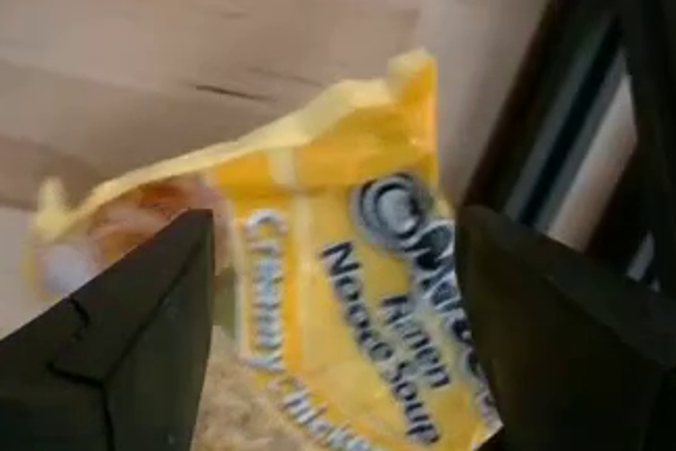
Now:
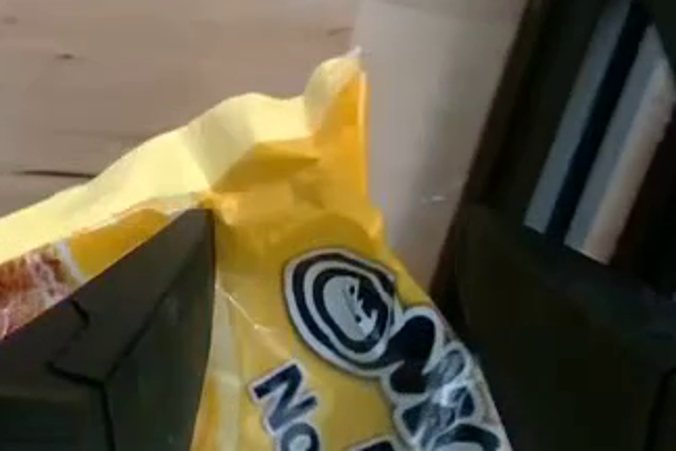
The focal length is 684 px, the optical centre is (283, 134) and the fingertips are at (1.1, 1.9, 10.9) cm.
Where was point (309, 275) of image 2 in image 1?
[374, 187]
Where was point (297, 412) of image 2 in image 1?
[348, 269]
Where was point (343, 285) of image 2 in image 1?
[397, 195]
